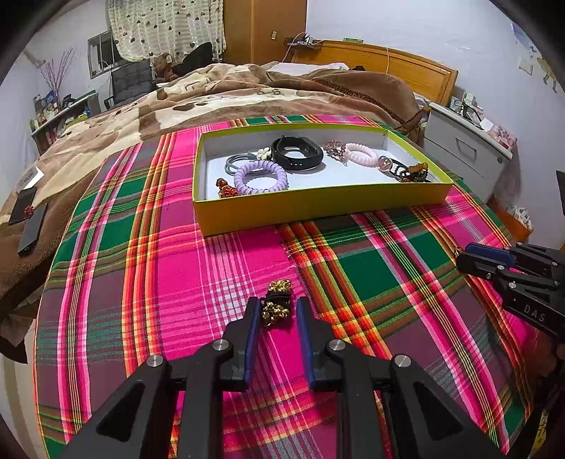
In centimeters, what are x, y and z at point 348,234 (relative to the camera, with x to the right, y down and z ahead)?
(5.6, -1.1, 17.3)

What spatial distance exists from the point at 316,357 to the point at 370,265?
0.100 meters

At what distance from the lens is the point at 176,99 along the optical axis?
750mm

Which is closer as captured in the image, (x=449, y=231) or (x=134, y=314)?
(x=134, y=314)

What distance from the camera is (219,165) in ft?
0.771

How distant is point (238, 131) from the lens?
243mm

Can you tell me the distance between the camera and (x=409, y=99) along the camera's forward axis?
0.617 metres

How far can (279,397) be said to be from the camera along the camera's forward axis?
95mm

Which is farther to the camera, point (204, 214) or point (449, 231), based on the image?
point (449, 231)

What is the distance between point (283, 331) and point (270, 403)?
0.043 m

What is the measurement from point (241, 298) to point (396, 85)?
99.4 centimetres

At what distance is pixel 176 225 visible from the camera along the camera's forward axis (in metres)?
0.171

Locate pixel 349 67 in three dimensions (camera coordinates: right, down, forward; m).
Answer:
(0.501, -1.293, 1.098)

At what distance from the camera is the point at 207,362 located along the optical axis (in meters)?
0.067

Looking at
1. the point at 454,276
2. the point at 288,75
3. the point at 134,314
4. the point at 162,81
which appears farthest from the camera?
the point at 162,81

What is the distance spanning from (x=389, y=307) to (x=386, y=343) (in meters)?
0.026

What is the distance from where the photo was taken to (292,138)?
9.97 inches

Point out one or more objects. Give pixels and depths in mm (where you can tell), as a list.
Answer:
- black band [296, 154]
- purple coil tie [260, 177]
- brown blanket [212, 95]: 779 mm
- yellow tray [317, 206]: 170 mm
- pink coil tie [360, 152]
- gold beaded hair tie [275, 303]
